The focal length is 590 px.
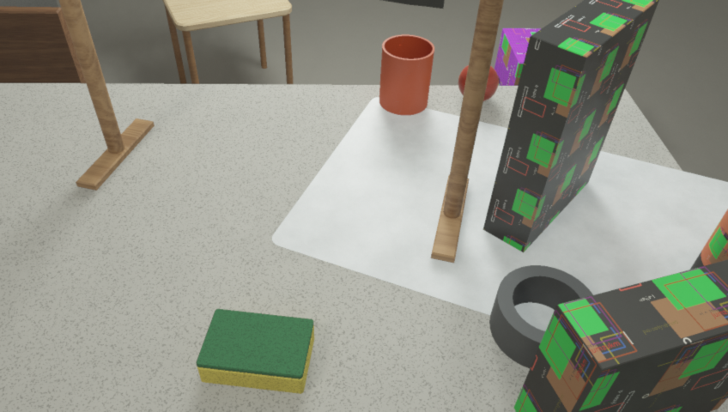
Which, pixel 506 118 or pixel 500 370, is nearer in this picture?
pixel 500 370

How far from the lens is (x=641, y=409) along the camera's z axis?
1.711 ft

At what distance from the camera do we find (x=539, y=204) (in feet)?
2.270

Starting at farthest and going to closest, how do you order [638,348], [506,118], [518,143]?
1. [506,118]
2. [518,143]
3. [638,348]

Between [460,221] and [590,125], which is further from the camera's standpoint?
[460,221]

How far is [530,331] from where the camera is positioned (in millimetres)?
601

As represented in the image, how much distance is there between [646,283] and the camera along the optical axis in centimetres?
49.5

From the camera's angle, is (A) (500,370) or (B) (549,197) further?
(B) (549,197)

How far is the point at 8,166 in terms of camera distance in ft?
2.748

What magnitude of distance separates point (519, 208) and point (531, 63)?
7.33 inches

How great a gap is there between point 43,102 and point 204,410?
64.8cm

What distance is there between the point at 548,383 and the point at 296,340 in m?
0.247

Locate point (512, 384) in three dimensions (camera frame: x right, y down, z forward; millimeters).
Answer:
(155, 186, 611)

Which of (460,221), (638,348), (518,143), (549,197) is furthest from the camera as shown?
(460,221)

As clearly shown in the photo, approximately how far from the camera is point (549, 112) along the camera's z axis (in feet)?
2.026

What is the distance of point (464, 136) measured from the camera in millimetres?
683

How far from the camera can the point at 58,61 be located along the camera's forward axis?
169.0 centimetres

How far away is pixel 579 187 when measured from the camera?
2.691 feet

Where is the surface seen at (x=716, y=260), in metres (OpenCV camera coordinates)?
(0.401, 0.062, 0.667)

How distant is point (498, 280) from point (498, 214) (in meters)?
0.085

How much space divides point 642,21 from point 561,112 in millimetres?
161

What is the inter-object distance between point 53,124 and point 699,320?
90.5 centimetres

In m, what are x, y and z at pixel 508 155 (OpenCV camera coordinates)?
(0.169, -0.059, 0.683)
